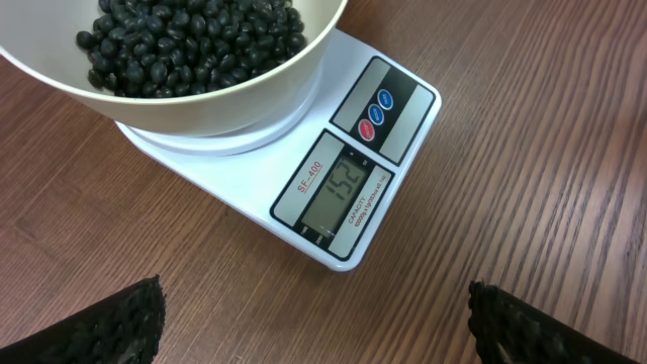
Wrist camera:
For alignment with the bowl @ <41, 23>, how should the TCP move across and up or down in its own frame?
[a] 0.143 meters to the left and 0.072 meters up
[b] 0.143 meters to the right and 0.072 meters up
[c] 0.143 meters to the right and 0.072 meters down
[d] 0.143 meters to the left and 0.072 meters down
[a] 0.143 meters to the left and 0.072 meters up

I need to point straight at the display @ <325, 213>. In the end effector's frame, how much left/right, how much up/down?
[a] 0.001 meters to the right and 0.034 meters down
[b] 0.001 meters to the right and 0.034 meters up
[a] 0.001 meters to the right and 0.034 meters down

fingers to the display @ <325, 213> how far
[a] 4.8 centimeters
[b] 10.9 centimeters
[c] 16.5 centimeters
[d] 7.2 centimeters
[b] 10.9 centimeters

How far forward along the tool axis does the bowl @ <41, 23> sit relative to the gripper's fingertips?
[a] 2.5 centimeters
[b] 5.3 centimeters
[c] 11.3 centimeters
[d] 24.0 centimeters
[c] 11.3 centimeters

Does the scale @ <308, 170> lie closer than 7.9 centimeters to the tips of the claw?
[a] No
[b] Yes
[a] No

